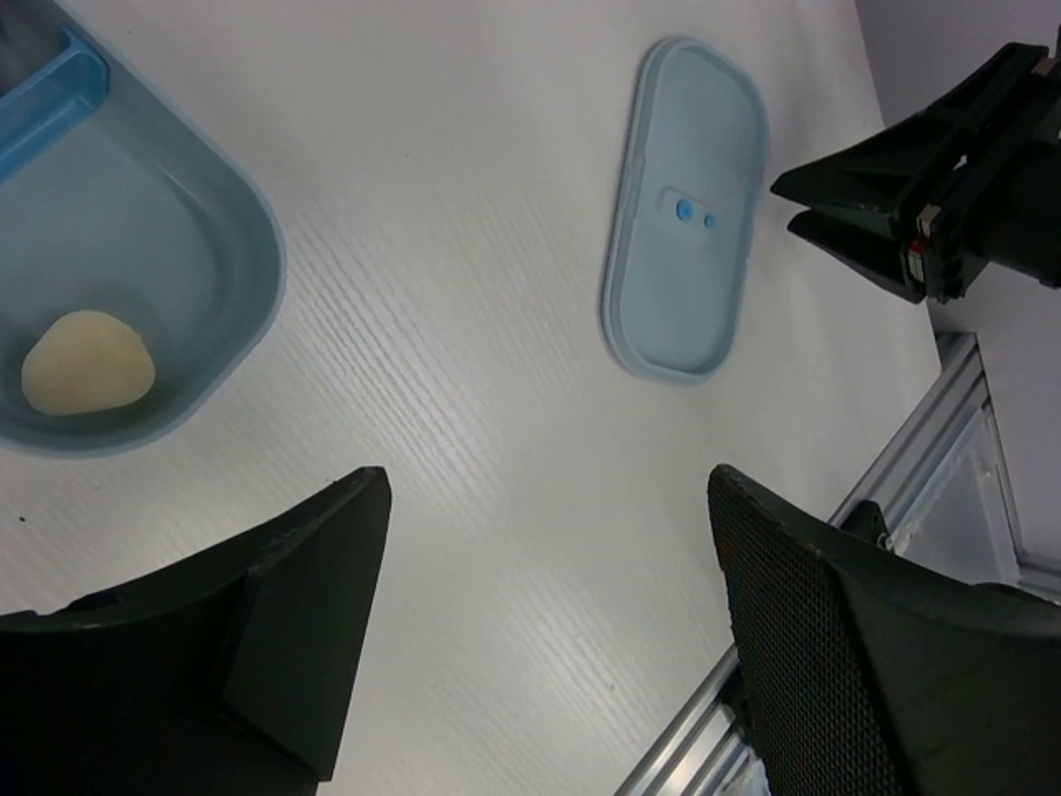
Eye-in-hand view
Seen from the camera, the lid seen at (693, 165) lies at a depth of 0.361 meters.
The span of the lid seen at (693, 165) along its longest direction is 0.187 meters.
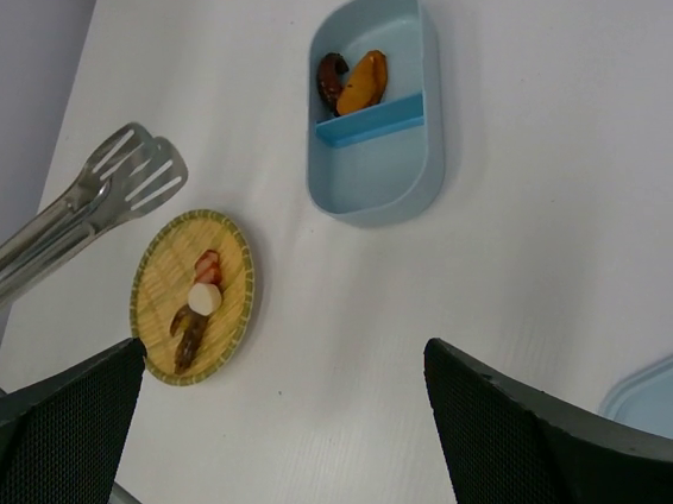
Seen from the camera, the round woven plate seen at (164, 277) lies at a depth of 0.509 meters.
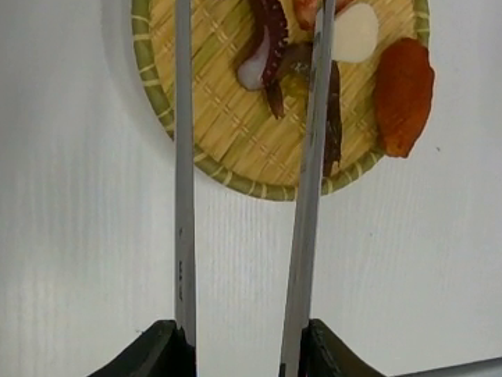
Seen from the camera, the food seen at (405, 75) lies at a depth of 0.311 meters.
